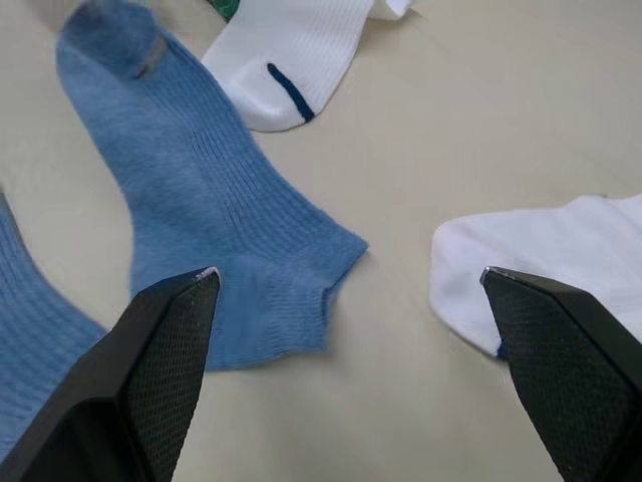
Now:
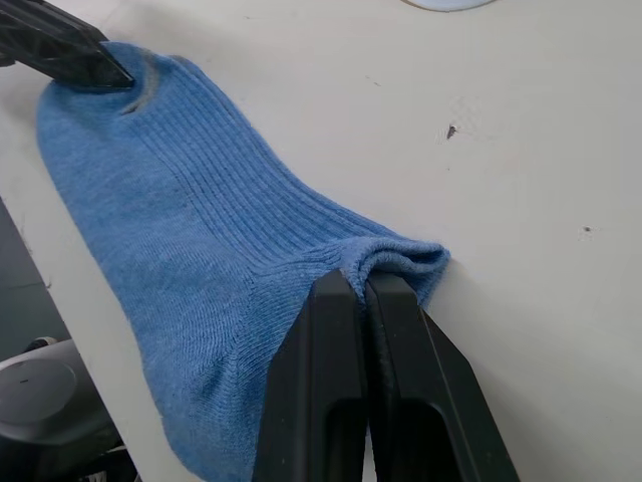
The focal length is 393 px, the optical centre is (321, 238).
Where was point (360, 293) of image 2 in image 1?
on the gripper
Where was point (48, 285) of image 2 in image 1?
out of view
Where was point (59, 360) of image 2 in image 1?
out of view
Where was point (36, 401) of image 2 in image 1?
out of view
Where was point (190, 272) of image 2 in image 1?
moved
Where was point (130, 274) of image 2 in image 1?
moved
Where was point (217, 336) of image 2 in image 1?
moved
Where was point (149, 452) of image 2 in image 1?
out of view
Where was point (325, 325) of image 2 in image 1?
on the gripper
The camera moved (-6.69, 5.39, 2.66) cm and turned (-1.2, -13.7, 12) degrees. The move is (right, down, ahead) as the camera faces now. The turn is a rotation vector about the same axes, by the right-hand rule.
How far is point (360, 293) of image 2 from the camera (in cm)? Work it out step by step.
Match in image 1: it moves with the camera, so can't triangulate
Depth by eye ≈ 8.0 cm
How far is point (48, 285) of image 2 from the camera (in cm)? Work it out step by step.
Match in image 1: out of view, so can't triangulate
Depth by eye ≈ 16.2 cm
